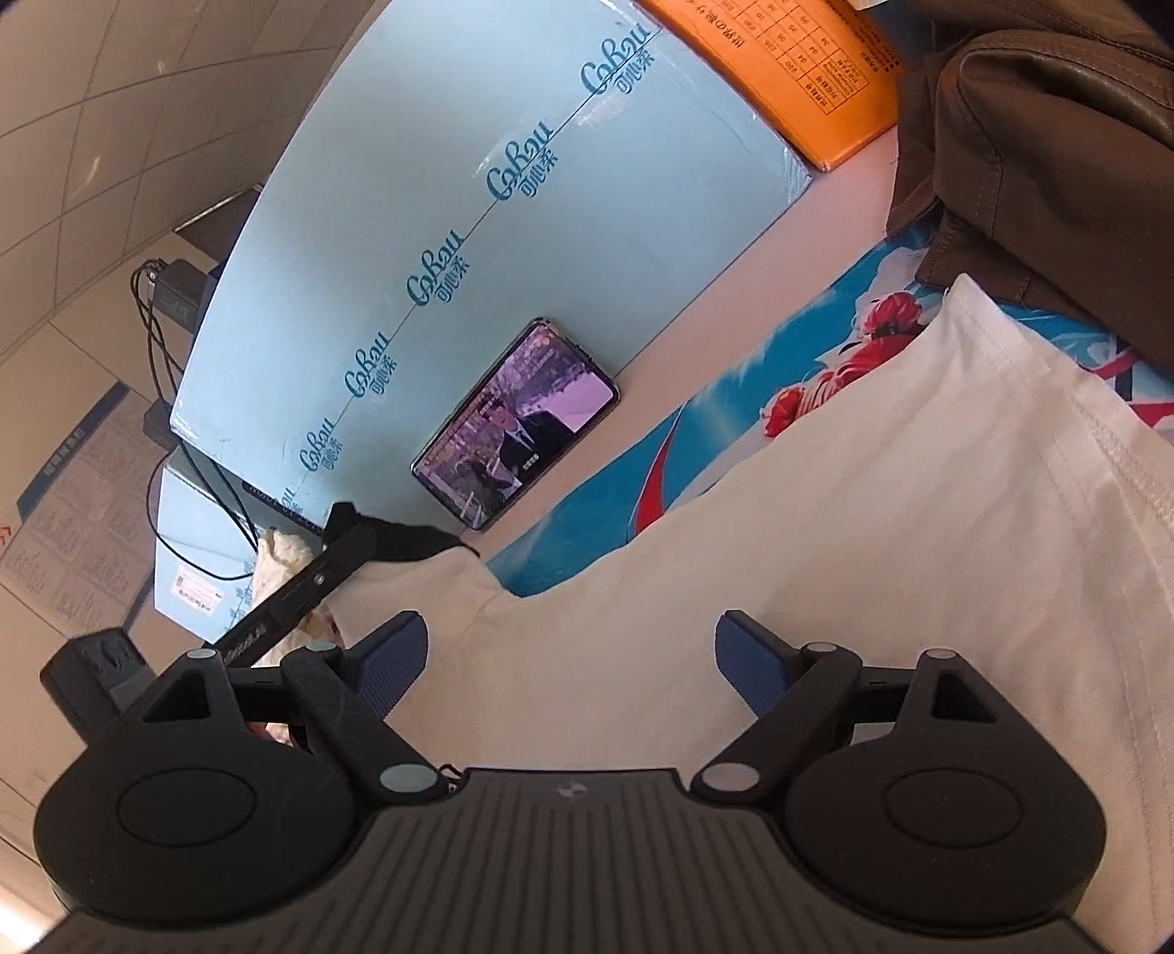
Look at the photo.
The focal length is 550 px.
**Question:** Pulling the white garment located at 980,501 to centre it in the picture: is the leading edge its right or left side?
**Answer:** left

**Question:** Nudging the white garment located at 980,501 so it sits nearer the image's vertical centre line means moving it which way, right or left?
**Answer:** left

